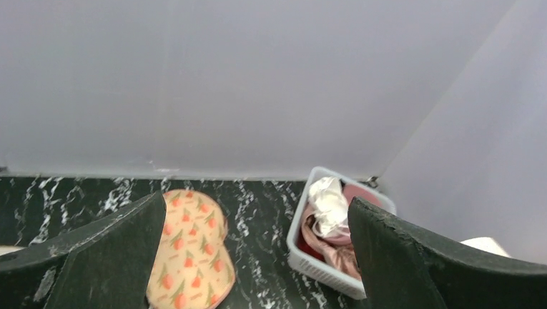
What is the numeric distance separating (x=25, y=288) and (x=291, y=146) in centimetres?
90.2

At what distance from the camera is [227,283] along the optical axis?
0.61m

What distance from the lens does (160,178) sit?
0.84 meters

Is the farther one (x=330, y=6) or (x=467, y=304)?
(x=330, y=6)

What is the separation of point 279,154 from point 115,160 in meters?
0.47

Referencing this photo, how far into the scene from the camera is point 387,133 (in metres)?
1.04

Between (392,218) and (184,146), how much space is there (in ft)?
2.54

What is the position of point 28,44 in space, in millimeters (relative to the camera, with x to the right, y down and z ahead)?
(-464, -209, 564)

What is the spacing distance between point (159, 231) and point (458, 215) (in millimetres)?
967

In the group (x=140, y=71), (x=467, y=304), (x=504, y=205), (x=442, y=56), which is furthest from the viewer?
(x=442, y=56)

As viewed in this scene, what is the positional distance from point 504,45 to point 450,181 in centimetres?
38.5

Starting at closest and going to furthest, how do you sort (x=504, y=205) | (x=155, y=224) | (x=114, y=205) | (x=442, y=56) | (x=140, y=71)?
(x=155, y=224)
(x=140, y=71)
(x=114, y=205)
(x=504, y=205)
(x=442, y=56)

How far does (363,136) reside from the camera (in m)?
1.02

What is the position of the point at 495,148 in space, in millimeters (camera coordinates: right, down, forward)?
(577, -14, 825)

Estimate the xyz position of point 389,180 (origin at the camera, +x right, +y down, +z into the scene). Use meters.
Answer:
(0.421, 0.095, 1.143)

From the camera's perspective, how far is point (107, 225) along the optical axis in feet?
0.32

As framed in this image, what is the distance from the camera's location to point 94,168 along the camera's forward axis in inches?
30.54

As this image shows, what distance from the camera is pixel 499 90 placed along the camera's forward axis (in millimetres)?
830

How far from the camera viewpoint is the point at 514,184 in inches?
30.60

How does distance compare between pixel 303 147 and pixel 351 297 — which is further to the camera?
pixel 303 147

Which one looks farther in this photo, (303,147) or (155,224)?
(303,147)

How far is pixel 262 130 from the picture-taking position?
0.88m

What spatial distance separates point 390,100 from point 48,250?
0.98 m
